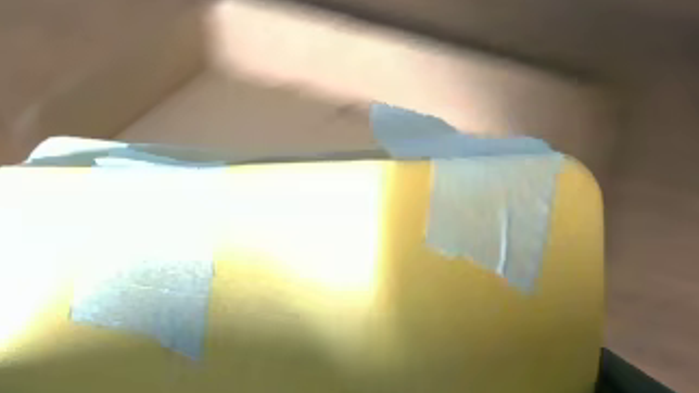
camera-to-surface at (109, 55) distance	40 cm
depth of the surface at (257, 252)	8 cm
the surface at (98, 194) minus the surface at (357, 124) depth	-28 cm
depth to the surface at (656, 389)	8 cm
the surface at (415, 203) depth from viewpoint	8 cm
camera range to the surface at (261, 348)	8 cm
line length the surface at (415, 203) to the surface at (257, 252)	2 cm
